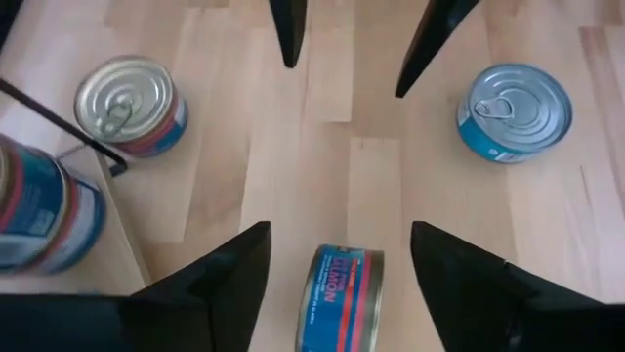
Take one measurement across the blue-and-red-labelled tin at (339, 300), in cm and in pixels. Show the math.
True size: about 4.5 cm
Endpoints: (304, 297), (379, 305)
Size in the image = sqrt((379 - 304)^2 + (305 - 297)^2) = 75 px
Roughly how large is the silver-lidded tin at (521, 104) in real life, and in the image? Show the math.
True size: about 9.0 cm
Endpoints: (488, 159), (542, 71)
Size in the image = sqrt((542 - 488)^2 + (159 - 71)^2) = 103 px
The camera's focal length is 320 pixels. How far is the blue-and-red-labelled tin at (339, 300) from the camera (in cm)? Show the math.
Distance = focal length * true size / size in the image = 320 * 4.5 / 75 = 19.2 cm
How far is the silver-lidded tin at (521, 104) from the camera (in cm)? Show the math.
Distance = focal length * true size / size in the image = 320 * 9.0 / 103 = 28.0 cm
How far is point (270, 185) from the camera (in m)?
0.29
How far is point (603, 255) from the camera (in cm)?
25.7
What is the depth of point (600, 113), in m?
0.30
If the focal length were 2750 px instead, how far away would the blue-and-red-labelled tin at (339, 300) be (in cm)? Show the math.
Distance = focal length * true size / size in the image = 2750 * 4.5 / 75 = 165.0 cm
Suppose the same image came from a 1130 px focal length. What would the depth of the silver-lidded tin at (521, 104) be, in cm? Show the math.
Distance = focal length * true size / size in the image = 1130 * 9.0 / 103 = 98.7 cm
